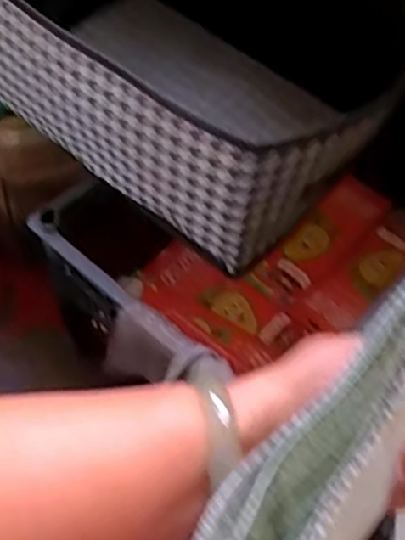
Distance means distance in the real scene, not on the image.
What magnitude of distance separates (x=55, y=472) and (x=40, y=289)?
26.00 inches

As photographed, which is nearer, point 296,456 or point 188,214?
point 296,456

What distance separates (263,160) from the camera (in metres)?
0.523

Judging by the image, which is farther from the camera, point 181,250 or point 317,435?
point 181,250

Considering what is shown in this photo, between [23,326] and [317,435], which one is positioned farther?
[23,326]

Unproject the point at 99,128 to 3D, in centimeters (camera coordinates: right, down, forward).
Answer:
(-9.8, -13.5, 61.5)

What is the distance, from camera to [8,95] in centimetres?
70.7

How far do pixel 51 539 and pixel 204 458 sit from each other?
70 mm

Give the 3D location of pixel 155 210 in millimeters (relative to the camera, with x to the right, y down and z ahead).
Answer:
(-47, -60, 655)

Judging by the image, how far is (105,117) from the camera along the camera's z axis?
59.2 cm

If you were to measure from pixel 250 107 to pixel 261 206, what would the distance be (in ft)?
0.778

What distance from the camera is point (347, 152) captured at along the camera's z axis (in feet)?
1.904

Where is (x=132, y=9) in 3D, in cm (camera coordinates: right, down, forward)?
(-9.2, -34.3, 84.5)

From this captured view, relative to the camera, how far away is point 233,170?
20.82 inches

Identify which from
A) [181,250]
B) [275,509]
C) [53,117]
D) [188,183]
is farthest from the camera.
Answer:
[181,250]

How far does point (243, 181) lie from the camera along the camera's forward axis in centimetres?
53.4

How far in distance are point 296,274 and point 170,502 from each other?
0.631m

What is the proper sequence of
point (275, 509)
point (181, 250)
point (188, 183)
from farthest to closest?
1. point (181, 250)
2. point (188, 183)
3. point (275, 509)

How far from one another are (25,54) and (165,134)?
7.12 inches

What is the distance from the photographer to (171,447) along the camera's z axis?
0.924 feet

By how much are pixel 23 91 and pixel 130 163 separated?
0.159 meters

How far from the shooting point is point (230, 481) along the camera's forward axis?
0.273 metres

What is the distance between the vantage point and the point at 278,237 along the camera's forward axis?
2.167ft
